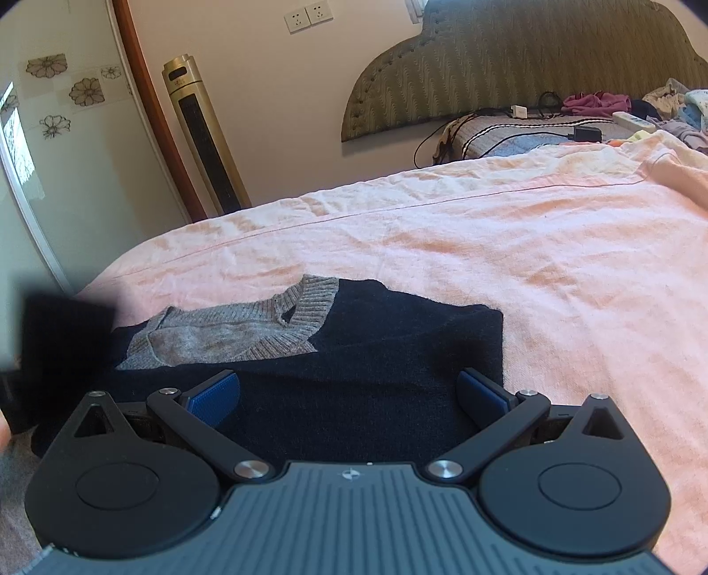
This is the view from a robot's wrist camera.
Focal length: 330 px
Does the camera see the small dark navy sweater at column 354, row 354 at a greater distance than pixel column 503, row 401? Yep.
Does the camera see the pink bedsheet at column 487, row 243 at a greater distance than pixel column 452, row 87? Nope.
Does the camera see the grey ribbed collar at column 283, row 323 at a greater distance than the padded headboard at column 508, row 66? Nope.
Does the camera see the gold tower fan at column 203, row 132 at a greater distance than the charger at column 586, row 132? Yep.
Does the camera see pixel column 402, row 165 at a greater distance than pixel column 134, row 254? Yep.
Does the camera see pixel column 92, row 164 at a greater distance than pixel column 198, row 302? Yep.
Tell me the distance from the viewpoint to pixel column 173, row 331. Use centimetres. 26 cm, roughly.
